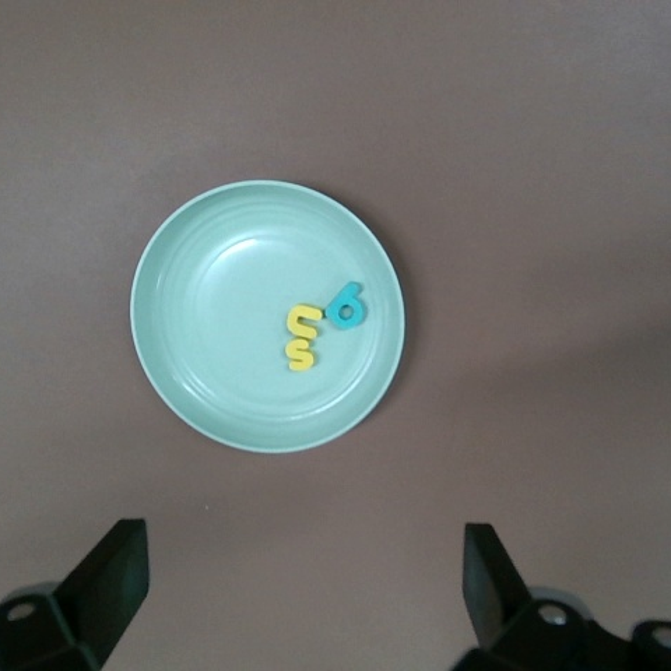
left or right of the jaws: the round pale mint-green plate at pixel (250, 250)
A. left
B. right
A
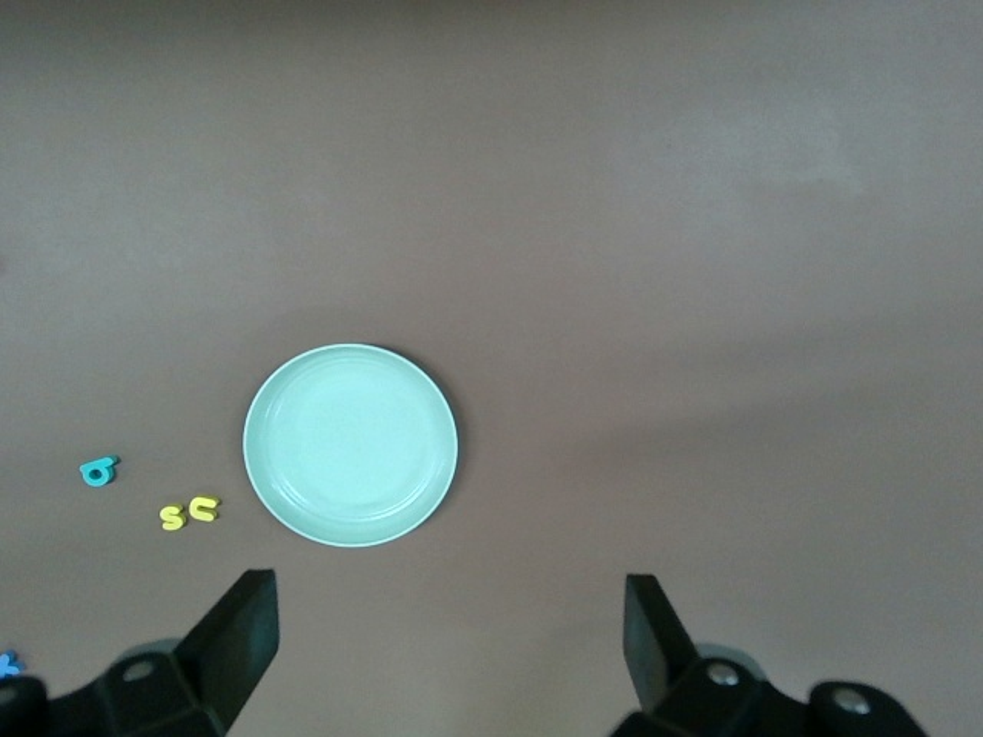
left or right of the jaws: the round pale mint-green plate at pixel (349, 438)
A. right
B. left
B
